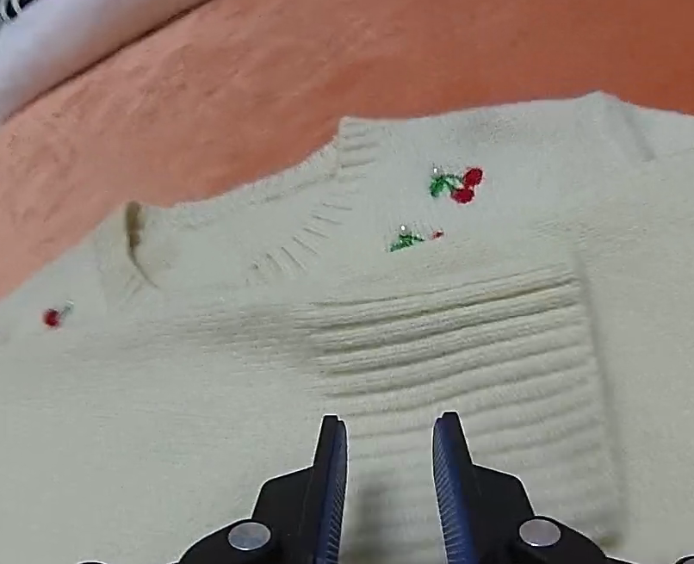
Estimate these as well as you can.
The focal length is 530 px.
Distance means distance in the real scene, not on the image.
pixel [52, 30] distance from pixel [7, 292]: 46 cm
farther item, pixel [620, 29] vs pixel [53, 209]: Pixel [53, 209]
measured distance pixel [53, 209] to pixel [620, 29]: 41 cm
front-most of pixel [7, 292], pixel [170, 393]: Pixel [170, 393]
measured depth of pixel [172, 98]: 40 cm
